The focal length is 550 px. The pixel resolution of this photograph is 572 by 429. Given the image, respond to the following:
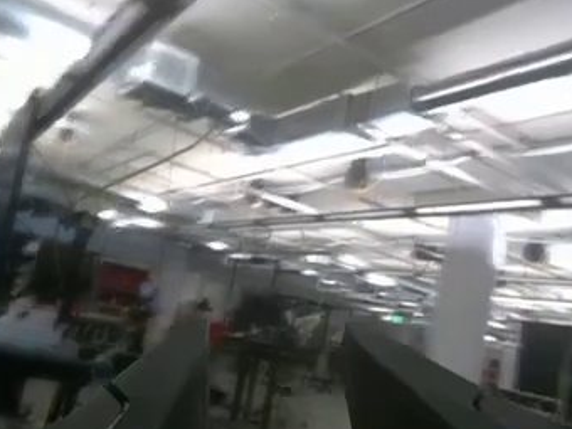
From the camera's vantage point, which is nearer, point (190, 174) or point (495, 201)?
point (495, 201)

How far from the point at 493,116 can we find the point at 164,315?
3243mm

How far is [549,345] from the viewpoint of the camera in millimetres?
3139

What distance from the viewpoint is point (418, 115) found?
3.67m

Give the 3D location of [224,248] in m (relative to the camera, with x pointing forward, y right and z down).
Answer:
(5.328, -0.618, 0.334)

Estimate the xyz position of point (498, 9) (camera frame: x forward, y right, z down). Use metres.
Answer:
(2.923, 1.053, -1.025)

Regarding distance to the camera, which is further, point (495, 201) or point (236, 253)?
point (236, 253)

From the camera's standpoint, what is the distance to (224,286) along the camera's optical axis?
5268 millimetres

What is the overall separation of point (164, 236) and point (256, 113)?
1.55 meters

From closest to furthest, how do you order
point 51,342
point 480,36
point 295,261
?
point 51,342
point 480,36
point 295,261

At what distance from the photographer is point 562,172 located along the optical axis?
13.420ft

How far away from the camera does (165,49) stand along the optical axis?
3.79 m

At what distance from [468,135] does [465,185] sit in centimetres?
85.0

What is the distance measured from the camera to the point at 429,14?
305.2 cm

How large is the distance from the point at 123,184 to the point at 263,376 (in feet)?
7.50

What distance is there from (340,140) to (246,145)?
865mm

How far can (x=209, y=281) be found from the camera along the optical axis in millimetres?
5235

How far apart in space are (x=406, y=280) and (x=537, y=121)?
2213 mm

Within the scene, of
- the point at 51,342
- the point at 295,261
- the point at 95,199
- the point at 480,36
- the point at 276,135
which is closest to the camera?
the point at 51,342

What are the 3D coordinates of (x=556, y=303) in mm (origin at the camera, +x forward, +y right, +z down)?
(5078, 2375, 802)

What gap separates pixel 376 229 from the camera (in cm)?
558.2

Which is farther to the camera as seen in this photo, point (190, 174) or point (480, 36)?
point (190, 174)

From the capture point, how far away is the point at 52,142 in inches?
198.80
